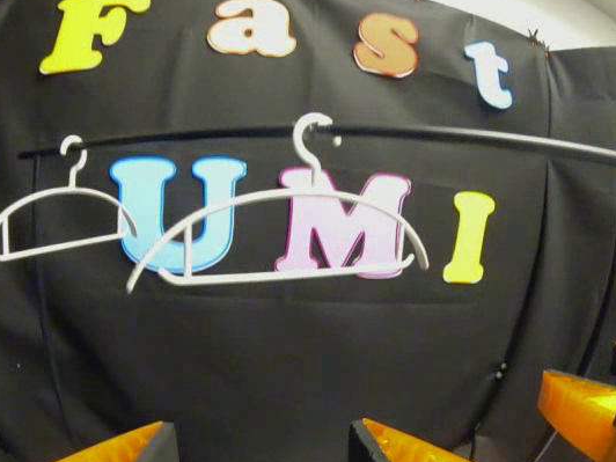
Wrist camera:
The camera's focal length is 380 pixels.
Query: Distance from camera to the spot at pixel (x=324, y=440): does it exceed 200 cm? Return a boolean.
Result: False
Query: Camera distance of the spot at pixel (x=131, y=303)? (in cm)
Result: 86.5 cm.
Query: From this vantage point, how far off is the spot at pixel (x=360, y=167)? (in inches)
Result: 37.8 in.
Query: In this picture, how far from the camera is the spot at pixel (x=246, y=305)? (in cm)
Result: 92.6 cm.
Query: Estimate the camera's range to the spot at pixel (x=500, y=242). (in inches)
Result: 44.0 in.
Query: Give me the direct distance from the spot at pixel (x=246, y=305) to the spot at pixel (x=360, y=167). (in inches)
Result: 20.0 in.
